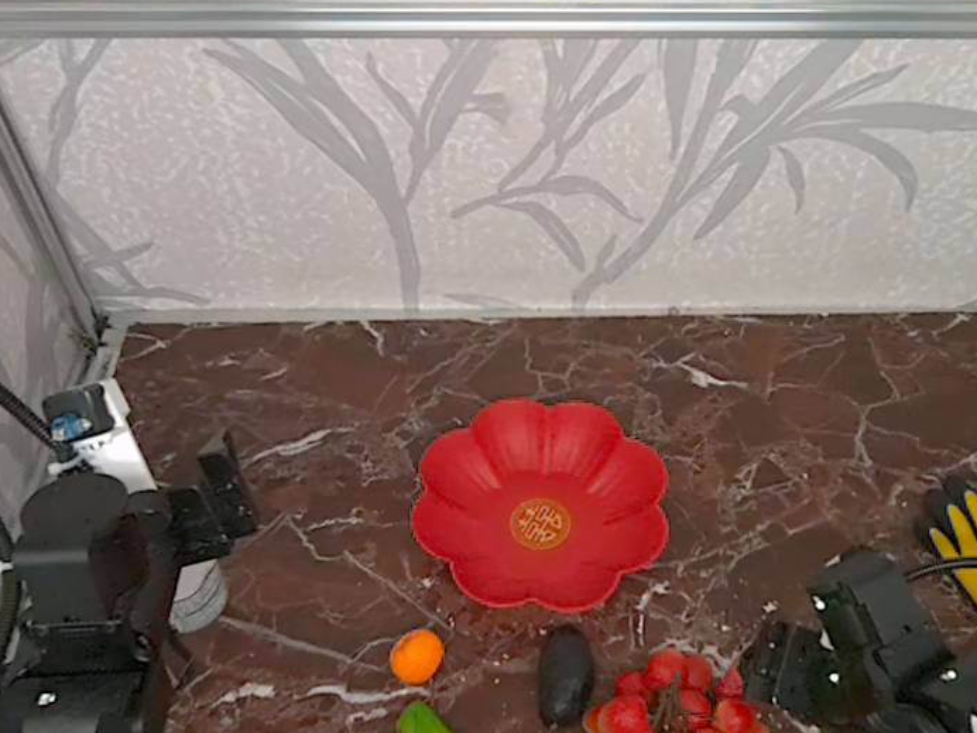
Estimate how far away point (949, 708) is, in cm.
63.0
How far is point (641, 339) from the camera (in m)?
1.221
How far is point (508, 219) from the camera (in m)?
1.175
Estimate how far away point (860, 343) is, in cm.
122.2
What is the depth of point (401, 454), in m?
1.110
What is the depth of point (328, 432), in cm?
113.6
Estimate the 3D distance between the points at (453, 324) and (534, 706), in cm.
49.7
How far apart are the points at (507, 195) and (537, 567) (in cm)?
41.7
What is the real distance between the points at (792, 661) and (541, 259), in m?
0.587
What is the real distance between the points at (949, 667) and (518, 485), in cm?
51.7
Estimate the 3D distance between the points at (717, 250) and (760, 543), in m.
0.363
